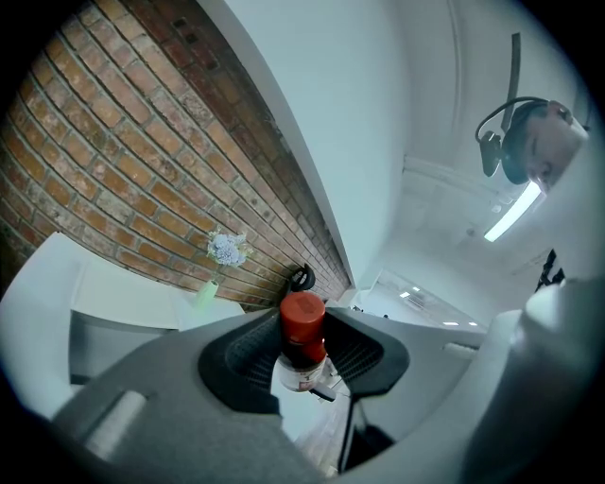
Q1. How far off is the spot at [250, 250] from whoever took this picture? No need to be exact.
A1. Roughly 62cm from the viewpoint.

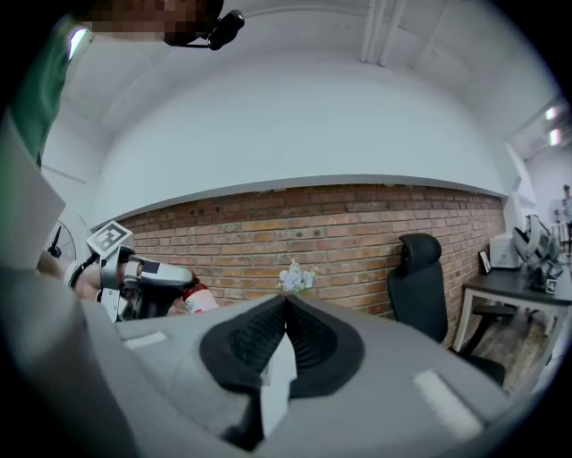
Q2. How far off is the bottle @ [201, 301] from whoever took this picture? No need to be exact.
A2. Roughly 15cm from the viewpoint.

